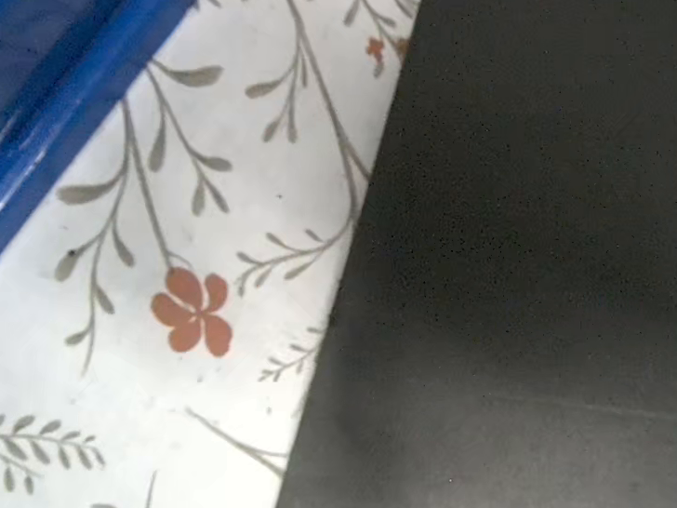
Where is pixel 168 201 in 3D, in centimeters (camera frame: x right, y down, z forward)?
(-3.4, -1.1, 14.9)

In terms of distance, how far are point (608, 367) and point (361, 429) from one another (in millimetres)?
56

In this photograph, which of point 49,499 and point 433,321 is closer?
point 433,321

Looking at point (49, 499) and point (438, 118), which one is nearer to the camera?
point (438, 118)

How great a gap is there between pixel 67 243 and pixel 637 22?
0.130 meters

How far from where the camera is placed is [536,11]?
0.124m

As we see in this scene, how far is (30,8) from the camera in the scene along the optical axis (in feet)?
0.397

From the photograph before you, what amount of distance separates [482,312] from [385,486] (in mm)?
43

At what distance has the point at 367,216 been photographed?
0.451 feet

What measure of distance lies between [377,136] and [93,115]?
0.193ft

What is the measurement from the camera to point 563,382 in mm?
130

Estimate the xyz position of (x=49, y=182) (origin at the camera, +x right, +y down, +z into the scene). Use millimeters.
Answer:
(-58, -14, 153)

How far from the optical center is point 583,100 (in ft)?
0.405

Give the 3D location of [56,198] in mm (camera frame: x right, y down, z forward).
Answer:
(-57, -11, 155)

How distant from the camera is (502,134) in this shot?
12.8cm

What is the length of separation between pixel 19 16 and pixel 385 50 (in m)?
0.063

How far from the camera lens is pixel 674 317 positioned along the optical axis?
0.401 ft

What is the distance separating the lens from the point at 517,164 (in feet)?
0.421

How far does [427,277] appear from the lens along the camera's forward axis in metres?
0.135

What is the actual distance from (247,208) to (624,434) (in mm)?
95

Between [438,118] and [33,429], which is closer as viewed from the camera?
[438,118]
